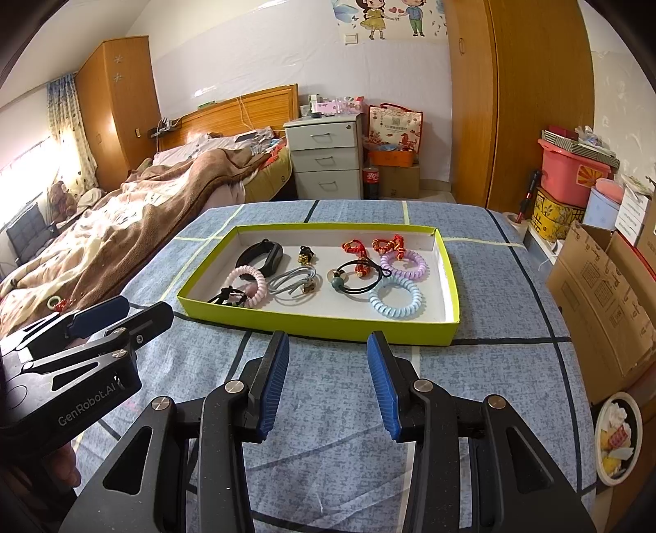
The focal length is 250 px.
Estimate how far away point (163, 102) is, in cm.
159.6
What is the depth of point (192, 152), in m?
1.489
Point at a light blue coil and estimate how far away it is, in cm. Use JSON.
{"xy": [388, 311], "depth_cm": 22.7}
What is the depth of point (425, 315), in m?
0.226
